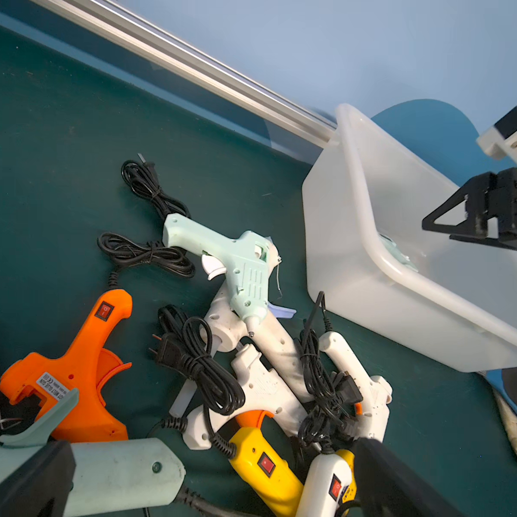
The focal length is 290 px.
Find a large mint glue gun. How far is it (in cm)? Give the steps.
Location: (244, 257)
Endpoints: (208, 278), (256, 233)
Span in the image = √((256 - 208)² + (278 - 233)²) = 66 px
True span ≈ 6.7 cm
Distance from the camera = focal length × true span / span in the image = 290 × 6.7 / 66 = 29.4 cm
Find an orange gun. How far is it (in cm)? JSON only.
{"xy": [37, 375], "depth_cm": 18.9}
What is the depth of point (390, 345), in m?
0.394
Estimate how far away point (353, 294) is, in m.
0.321
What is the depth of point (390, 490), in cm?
7.3
